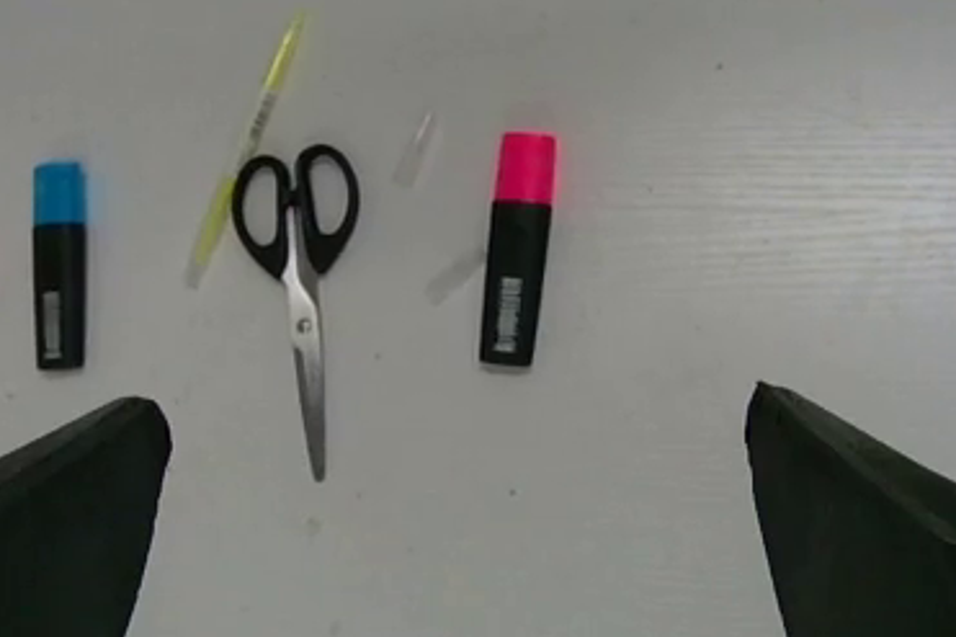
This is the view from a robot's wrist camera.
Q1. With x increasing to the right across the image, is the x-coordinate of the pink-capped marker at (x=516, y=246) greater than that of the scissors at (x=297, y=264)? Return JSON.
A1. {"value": "yes"}

Q2. Reading this image like a line of English text, which would you reach first, the scissors at (x=297, y=264) or the pink-capped marker at (x=516, y=246)? Return JSON.
A2. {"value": "the scissors"}

Q3. Mirror this picture across its vertical midline: is the thin yellow stick at (x=248, y=148) now right or left of centre? Return JSON.
A3. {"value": "right"}

